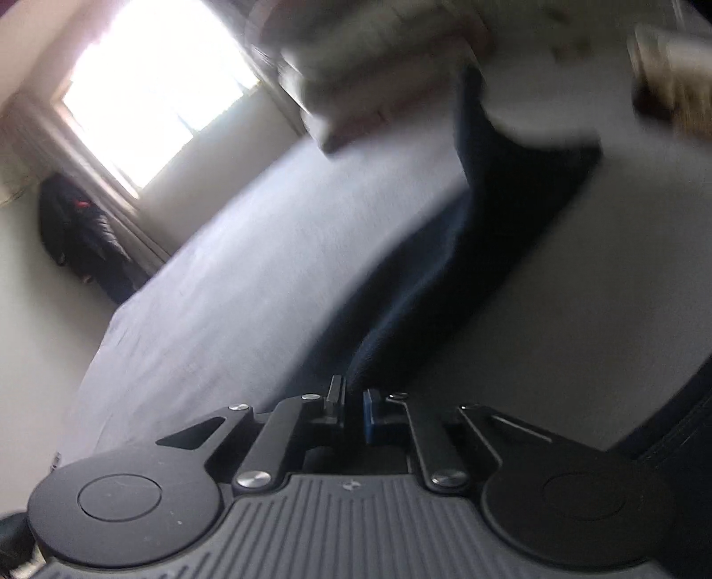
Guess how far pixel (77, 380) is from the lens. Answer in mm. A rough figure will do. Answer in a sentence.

Pixel (77, 380) is at a depth of 1481 millimetres.

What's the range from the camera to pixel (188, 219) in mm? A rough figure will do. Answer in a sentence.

The distance from the camera to pixel (188, 219) is 2243 millimetres.

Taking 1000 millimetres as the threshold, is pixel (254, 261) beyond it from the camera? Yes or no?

No.

